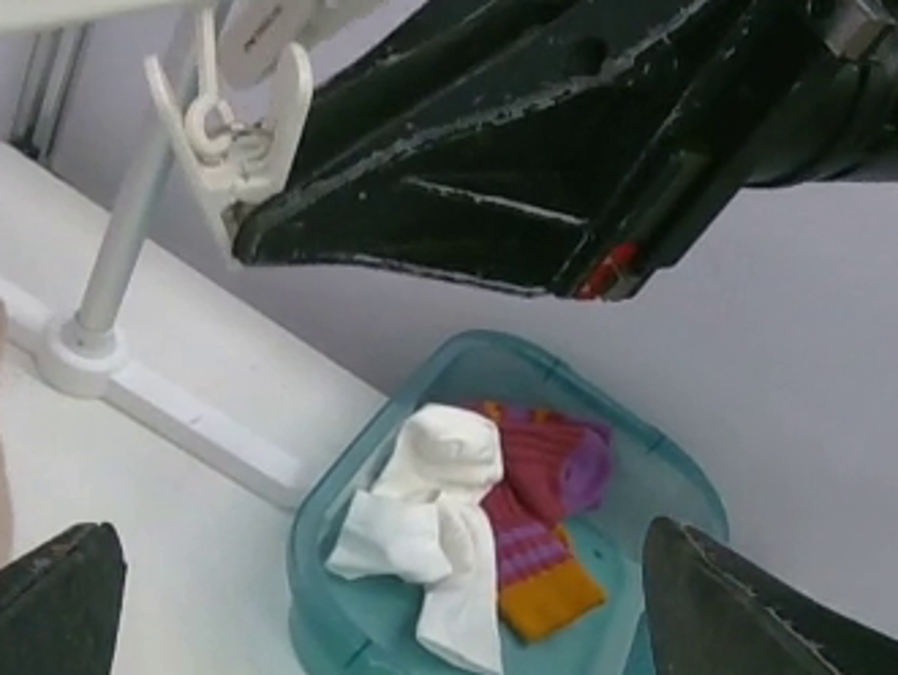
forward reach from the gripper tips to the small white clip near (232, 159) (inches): 4
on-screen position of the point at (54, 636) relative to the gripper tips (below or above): below
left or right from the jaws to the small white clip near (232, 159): left
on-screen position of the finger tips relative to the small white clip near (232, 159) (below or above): below
